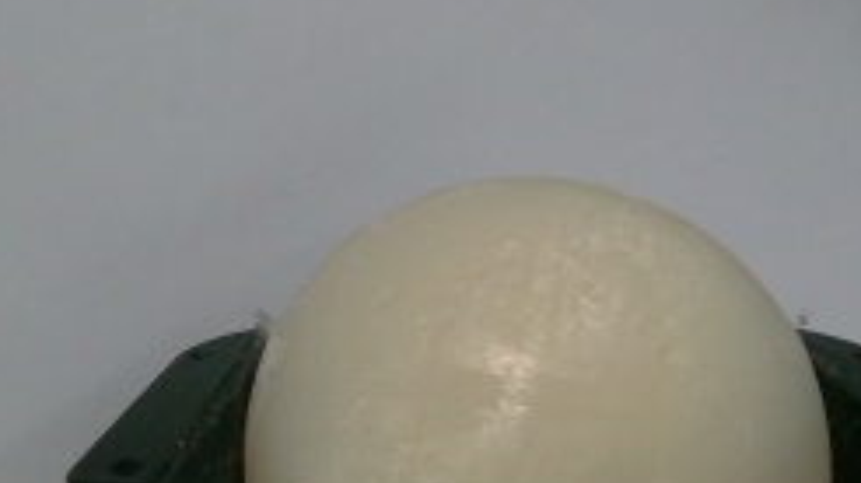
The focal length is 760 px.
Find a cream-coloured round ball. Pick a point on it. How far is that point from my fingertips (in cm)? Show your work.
Where the fingertips would meet: pixel (506, 386), depth ≈ 11.4 cm
Cream-coloured round ball: pixel (537, 432), depth ≈ 7.2 cm
Ahead = object depth − fingertip depth = 7.2 − 11.4 = -4.2 cm
Right of the fingertips ≈ 0.0 cm
Down from the fingertips ≈ 0.2 cm
Total distance = √(ahead² + right² + down²) = √((-4.2)² + 0.0² + 0.2²) = 4.2 cm
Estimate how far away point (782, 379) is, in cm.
7.8
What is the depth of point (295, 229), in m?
0.203
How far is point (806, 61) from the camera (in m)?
0.238
